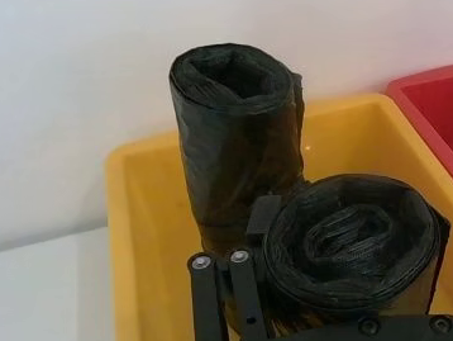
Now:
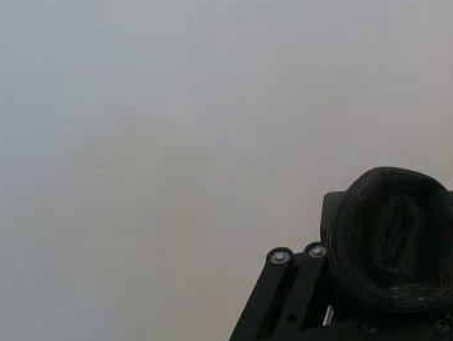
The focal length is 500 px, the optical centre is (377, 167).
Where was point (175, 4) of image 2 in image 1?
out of view
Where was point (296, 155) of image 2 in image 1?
out of view
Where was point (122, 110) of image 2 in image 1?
out of view
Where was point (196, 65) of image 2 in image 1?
out of view
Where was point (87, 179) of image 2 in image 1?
out of view
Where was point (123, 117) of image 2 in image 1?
out of view
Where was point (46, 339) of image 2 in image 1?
out of view
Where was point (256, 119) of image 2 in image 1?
out of view
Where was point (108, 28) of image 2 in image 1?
out of view
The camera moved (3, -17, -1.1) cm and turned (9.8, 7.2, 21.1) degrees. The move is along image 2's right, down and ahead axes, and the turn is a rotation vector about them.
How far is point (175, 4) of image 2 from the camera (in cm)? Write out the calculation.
Match in image 1: out of view, so can't triangulate
Depth ≈ 25.1 cm
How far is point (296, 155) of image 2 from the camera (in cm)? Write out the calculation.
Match in image 1: out of view, so can't triangulate
Depth ≈ 33.1 cm
